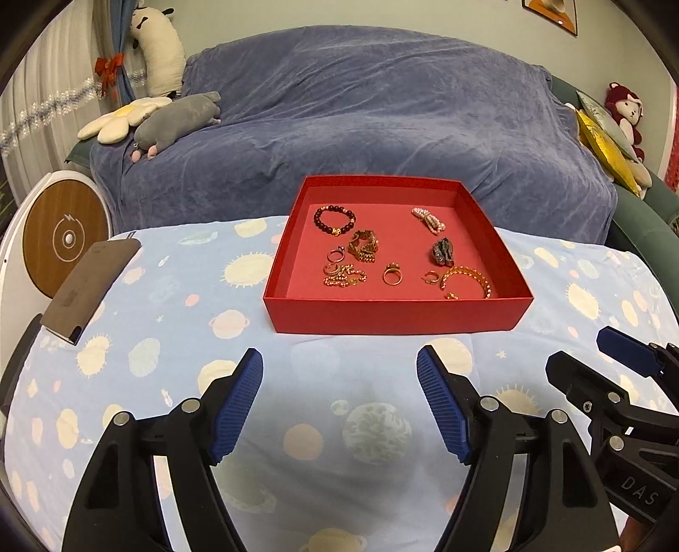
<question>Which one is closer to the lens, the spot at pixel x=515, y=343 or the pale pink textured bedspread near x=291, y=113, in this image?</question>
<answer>I can't tell, because I don't see any pale pink textured bedspread.</answer>
<question>The blue-covered sofa near x=382, y=105 is how far from the spot at pixel x=159, y=421?</question>
<answer>approximately 112.3 centimetres</answer>
<question>Could you estimate how far the planet-print tablecloth near x=169, y=297 is from the camera?</question>
<answer>approximately 26.7 centimetres</answer>
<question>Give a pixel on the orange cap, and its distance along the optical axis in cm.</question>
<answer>I'd need a view that shows the orange cap, and this one doesn't.</answer>
